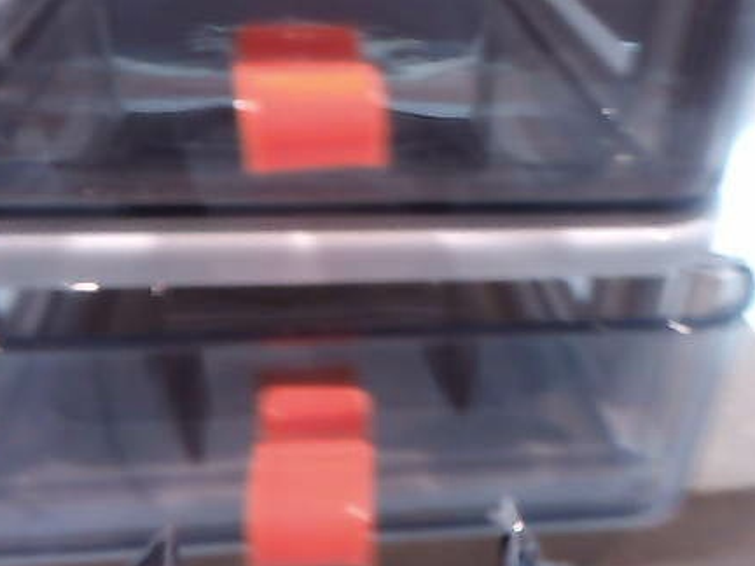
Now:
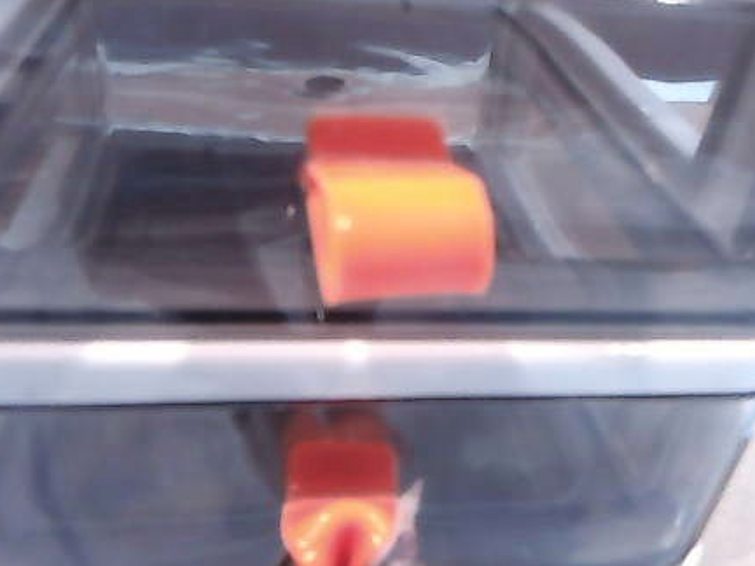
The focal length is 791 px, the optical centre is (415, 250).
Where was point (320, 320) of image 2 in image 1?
[267, 214]
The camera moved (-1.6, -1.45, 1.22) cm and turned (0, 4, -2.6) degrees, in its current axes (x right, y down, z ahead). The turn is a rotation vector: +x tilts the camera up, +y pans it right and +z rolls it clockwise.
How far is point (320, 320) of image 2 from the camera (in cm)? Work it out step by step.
Same point in image 1: (267, 214)
Lens distortion: small
Without the rotation = (267, 214) rotated by (0, -4, 2.6) degrees = (211, 205)
Disparity in y = 205 - 320 = -115 px
Pixels from centre = 205 - 250 = -45 px
Depth = (focal length * move down - pixels from centre * move ahead) / disparity = (791 * (-1.45) - (-45) * 1.22) / (-115) = (-1146.95 - (-54.9)) / (-115) = -1092.05 / (-115) = 9.5 cm
